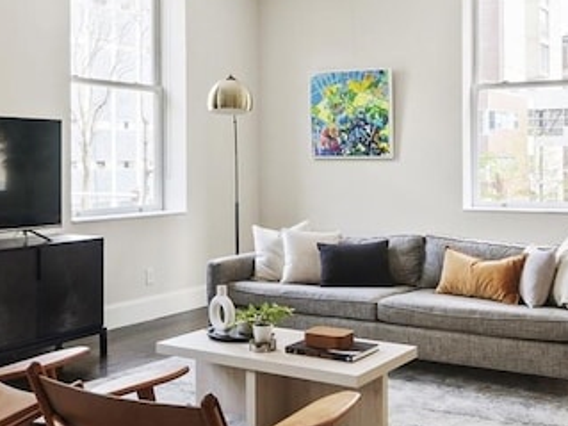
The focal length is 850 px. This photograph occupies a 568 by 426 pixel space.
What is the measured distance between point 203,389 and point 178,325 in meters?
2.31

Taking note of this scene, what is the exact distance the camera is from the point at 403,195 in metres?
7.29

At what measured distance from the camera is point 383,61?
7.35 metres

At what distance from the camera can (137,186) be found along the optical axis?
22.2 ft

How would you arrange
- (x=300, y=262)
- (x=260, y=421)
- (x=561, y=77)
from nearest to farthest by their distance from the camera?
(x=260, y=421) → (x=300, y=262) → (x=561, y=77)

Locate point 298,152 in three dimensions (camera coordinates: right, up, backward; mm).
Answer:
(129, 554, -7764)

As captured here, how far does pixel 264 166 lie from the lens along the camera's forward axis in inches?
314

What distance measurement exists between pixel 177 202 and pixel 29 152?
1974mm

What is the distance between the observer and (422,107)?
7192 mm

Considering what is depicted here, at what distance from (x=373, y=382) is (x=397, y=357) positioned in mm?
156

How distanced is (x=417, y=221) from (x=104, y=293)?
2.78m

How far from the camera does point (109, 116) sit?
6.46 meters

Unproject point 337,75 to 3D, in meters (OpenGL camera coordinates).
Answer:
(0.47, 1.22, -7.53)

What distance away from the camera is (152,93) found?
690cm

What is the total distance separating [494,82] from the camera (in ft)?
23.0

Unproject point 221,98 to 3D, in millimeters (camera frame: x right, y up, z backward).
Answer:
(-439, 800, -5940)

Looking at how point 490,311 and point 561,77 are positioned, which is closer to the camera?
point 490,311

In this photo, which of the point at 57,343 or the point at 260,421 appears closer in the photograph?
the point at 260,421

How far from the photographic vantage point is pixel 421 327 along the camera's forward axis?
482 centimetres

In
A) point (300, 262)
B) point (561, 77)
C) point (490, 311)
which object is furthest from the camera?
point (561, 77)

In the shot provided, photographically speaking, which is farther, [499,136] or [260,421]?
[499,136]

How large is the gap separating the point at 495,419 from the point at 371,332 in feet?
3.53

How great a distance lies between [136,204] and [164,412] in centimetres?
491
